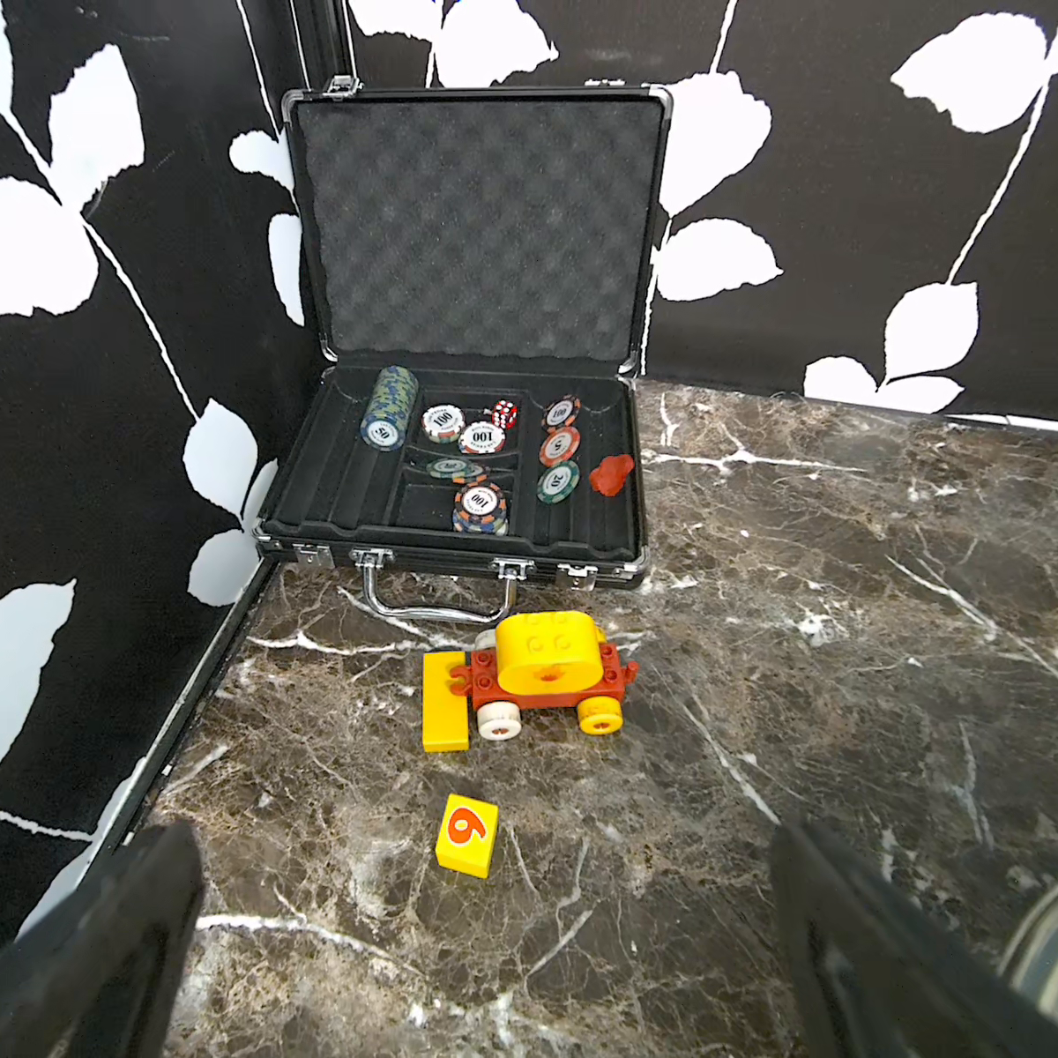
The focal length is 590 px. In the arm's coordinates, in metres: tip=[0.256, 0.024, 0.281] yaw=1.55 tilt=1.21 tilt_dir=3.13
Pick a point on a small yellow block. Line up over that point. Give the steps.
Small yellow block: pixel (469, 817)
Spot straight below the gripper: (494, 1011)
Offset right in the picture: about -0.012 m
Offset up in the picture: about 0.076 m
Picture right, in the arm's axes = (cos(yaw), sin(yaw)) = (cos(1.55), sin(1.55)) = (0.021, 1.000)
Picture up, in the arm's axes = (-sin(yaw), cos(yaw)) = (-1.000, 0.021)
Move = offset right * picture right + offset up * picture up = -0.012 * (0.021, 1.000) + 0.076 * (-1.000, 0.021) = (-0.076, -0.010) m
Goal = tip + move = (0.256, 0.024) + (-0.076, -0.010) = (0.180, 0.014) m
Length of the move = sqrt((-0.076)^2 + (-0.010)^2) = 0.077 m
Lined up before the move (within 0.02 m)? 0.077 >= 0.02, so no
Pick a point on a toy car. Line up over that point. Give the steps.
Toy car: pixel (545, 663)
Spot straight below the gripper: (494, 1011)
Offset right in the picture: about 0.032 m
Offset up in the picture: about 0.142 m
Picture right, in the arm's axes = (cos(yaw), sin(yaw)) = (cos(1.55), sin(1.55)) = (0.021, 1.000)
Picture up, in the arm's axes = (-sin(yaw), cos(yaw)) = (-1.000, 0.021)
Move = offset right * picture right + offset up * picture up = 0.032 * (0.021, 1.000) + 0.142 * (-1.000, 0.021) = (-0.141, 0.035) m
Goal = tip + move = (0.256, 0.024) + (-0.141, 0.035) = (0.115, 0.059) m
Length of the move = sqrt((-0.141)^2 + 0.035^2) = 0.145 m
Lined up before the move (within 0.02 m)? 0.145 >= 0.02, so no
